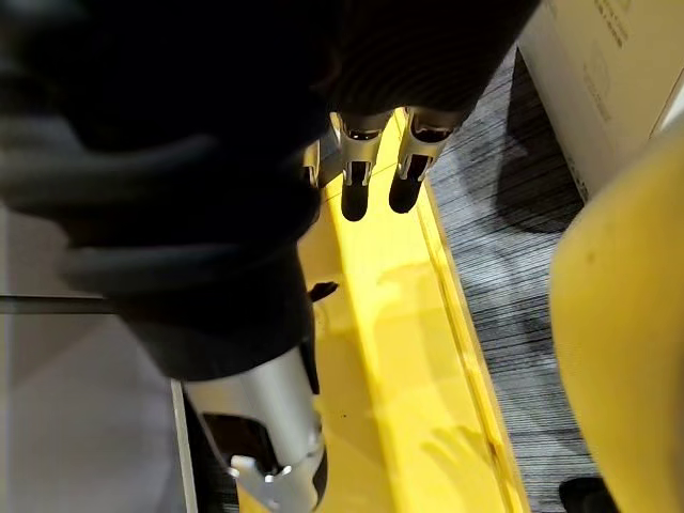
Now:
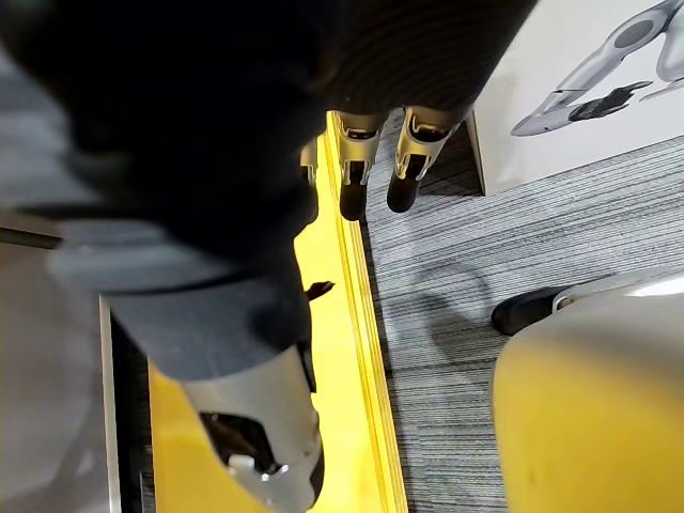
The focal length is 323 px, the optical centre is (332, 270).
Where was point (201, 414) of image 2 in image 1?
on the gripper
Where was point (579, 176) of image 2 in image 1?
out of view
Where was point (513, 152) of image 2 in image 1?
hidden
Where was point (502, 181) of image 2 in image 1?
hidden
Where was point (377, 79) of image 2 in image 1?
on the gripper
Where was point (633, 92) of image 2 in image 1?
out of view
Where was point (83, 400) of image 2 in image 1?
[162, 463]
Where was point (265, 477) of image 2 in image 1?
on the gripper
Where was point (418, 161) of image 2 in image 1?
on the gripper
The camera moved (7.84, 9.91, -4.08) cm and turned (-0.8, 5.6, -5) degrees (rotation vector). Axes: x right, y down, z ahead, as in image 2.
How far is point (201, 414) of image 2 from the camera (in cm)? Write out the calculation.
Match in image 1: it moves with the camera, so can't triangulate
Depth ~ 6.9 cm
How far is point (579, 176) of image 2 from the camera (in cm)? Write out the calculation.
Match in image 1: out of view, so can't triangulate
Depth ~ 48.6 cm
